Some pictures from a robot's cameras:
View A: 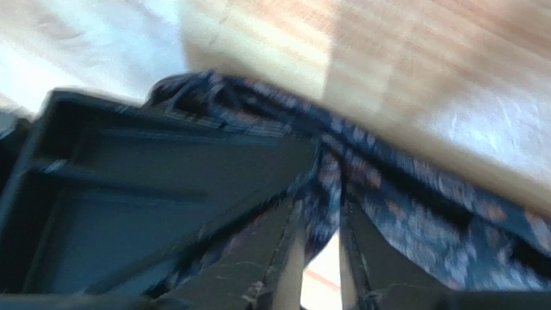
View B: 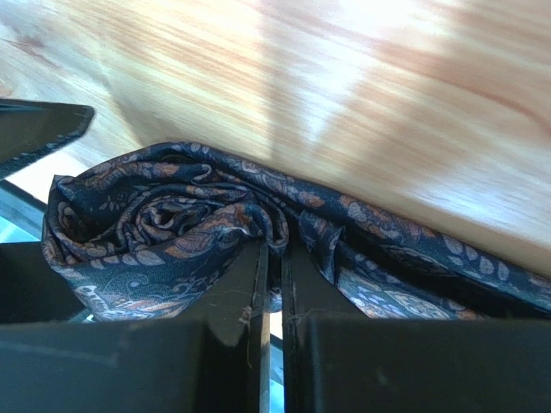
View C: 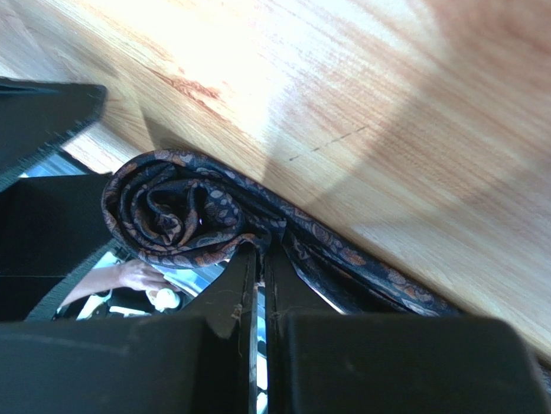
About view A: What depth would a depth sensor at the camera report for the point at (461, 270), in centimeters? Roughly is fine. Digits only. 14
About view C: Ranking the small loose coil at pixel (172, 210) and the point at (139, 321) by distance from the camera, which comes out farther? small loose coil at pixel (172, 210)
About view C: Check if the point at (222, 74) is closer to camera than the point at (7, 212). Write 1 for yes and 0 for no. 1
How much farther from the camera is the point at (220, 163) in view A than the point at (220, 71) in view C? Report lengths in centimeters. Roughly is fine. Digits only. 7
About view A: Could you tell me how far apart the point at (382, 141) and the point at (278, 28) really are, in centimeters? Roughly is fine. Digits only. 4
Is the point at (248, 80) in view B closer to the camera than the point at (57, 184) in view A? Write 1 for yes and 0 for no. 1
